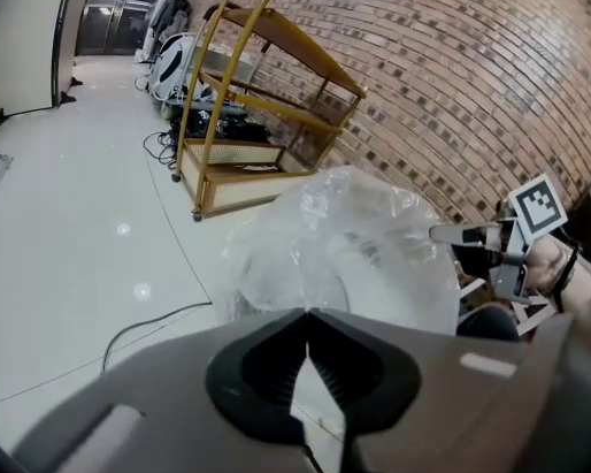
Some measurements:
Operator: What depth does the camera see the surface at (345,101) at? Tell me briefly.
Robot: The range from the camera to the surface at (345,101) is 74.9 cm.
